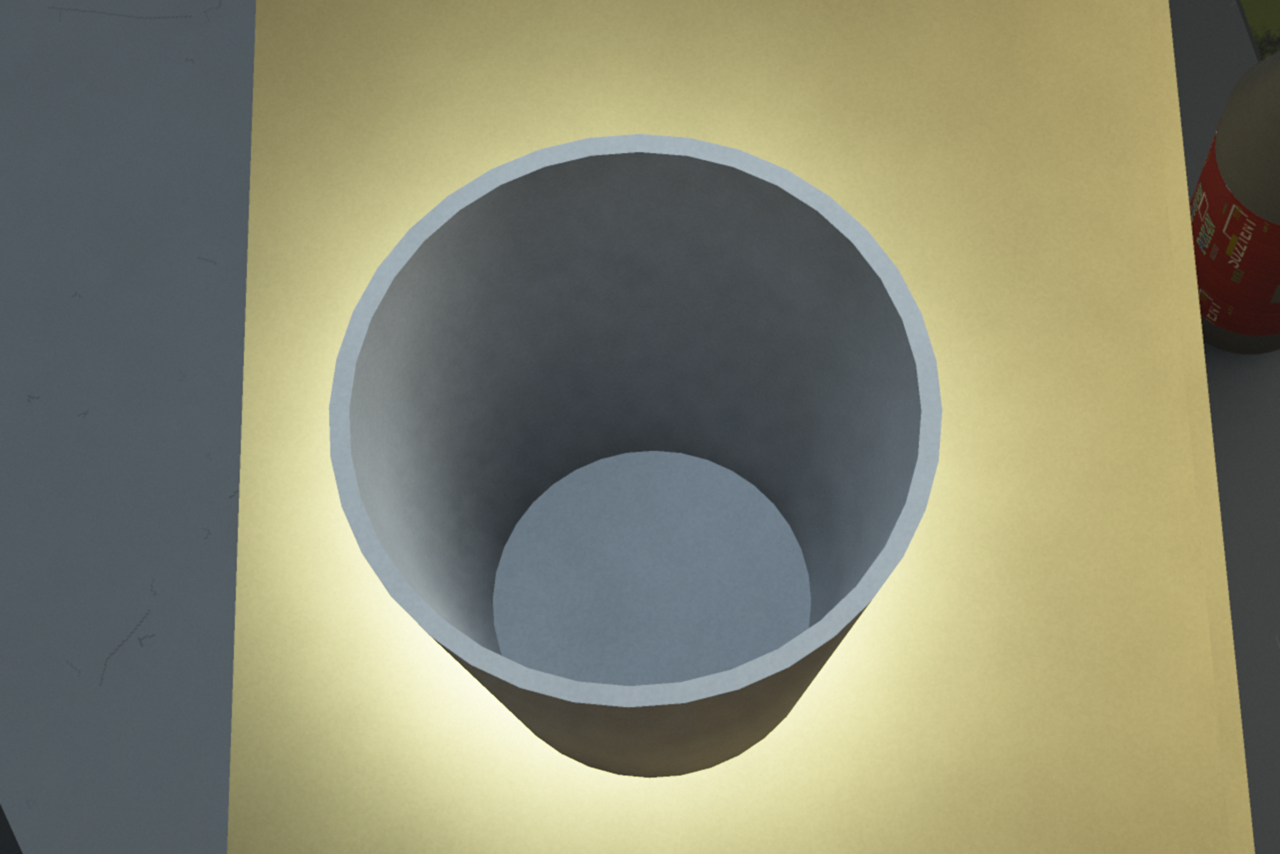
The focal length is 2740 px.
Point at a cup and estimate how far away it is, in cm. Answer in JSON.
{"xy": [637, 440], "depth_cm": 48.7}
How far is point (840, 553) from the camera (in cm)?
45.3
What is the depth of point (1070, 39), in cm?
52.2
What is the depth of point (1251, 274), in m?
0.785
